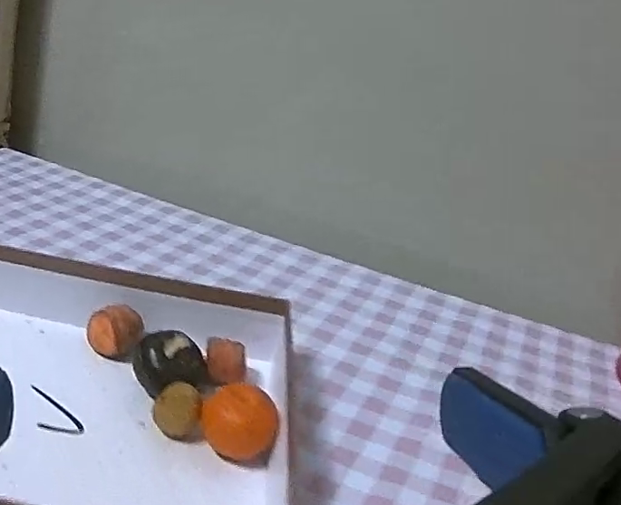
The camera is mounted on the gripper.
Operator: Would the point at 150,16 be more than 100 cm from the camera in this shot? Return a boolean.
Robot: False
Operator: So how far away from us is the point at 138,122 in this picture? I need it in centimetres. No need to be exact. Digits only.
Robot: 72
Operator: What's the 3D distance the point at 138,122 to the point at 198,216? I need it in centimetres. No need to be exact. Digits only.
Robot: 15
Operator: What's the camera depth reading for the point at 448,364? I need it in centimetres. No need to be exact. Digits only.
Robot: 48
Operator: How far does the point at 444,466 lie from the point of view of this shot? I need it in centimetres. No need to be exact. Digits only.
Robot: 37
